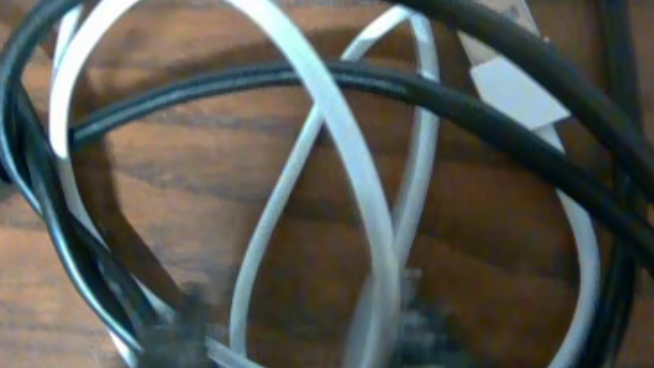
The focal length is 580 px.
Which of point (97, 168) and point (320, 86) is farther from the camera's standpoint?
point (97, 168)

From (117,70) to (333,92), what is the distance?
0.050 meters

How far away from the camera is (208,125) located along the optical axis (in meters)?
0.111

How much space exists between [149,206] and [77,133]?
0.067 feet

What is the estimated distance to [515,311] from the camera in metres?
0.102

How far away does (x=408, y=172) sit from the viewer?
0.343 ft

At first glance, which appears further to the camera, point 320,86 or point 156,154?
point 156,154

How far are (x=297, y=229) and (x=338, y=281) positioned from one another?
0.039ft

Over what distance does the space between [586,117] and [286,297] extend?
59mm

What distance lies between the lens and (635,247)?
0.083m

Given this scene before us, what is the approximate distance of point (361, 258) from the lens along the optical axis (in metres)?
0.106

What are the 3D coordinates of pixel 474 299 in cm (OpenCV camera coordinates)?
(2.5, 1.9, 10.3)

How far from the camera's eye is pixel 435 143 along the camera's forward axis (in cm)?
10.3

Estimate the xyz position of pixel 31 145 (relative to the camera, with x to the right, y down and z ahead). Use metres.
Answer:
(-0.056, -0.007, 0.105)

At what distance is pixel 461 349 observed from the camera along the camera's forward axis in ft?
0.339

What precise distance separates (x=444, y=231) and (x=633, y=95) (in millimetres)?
38

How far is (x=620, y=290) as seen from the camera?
9.7cm

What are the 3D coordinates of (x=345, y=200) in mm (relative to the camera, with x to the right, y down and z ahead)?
(3, 3, 107)

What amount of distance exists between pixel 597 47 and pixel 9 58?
0.103m

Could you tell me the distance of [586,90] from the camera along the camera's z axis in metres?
0.078
